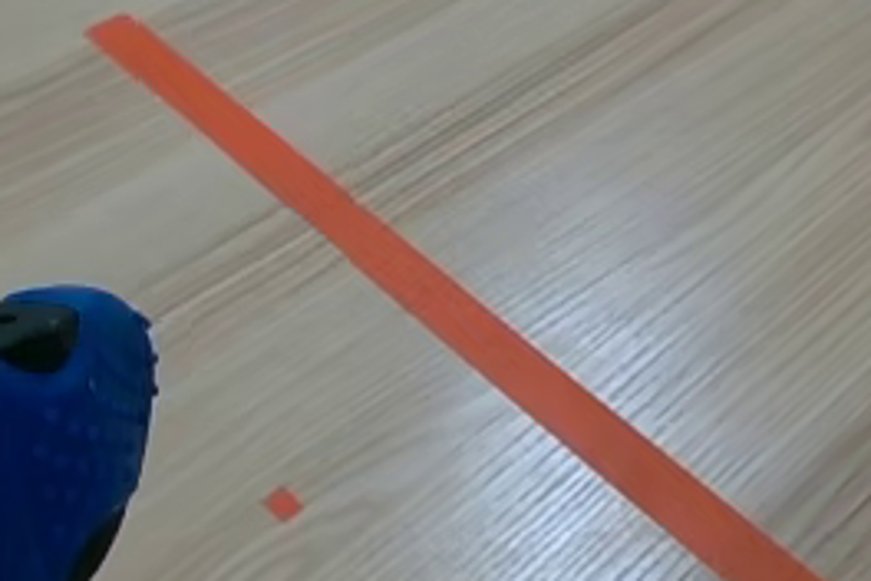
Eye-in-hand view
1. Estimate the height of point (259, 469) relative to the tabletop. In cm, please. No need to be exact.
0 cm.
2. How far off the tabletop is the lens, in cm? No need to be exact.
32 cm.
